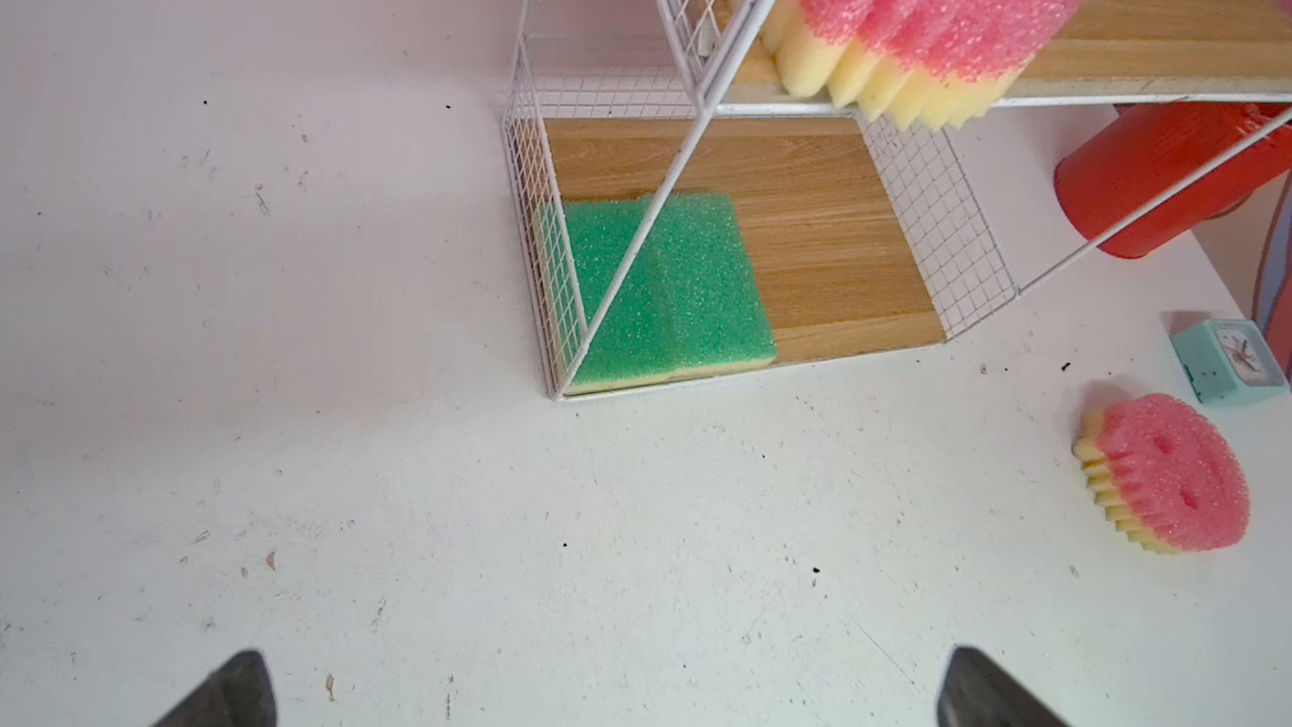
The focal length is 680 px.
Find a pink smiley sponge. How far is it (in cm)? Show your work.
Position in the image: (1161, 467)
Endpoints: (1099, 504), (1232, 449)
Apparent size = √((1232 - 1099)² + (504 - 449)²) = 144 px
True size ≈ 10.1 cm
Depth = focal length × true size / apparent size = 680 × 10.1 / 144 = 47.7 cm
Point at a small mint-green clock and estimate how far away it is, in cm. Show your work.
Position in the image: (1221, 350)
Endpoints: (1191, 381), (1266, 345)
Apparent size = √((1266 - 1191)² + (381 - 345)²) = 83 px
True size ≈ 6.5 cm
Depth = focal length × true size / apparent size = 680 × 6.5 / 83 = 53.3 cm
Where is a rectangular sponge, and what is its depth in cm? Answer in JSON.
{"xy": [689, 325], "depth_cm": 41.6}
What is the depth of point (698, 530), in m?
0.395
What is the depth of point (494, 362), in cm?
40.8
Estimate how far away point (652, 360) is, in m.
0.401
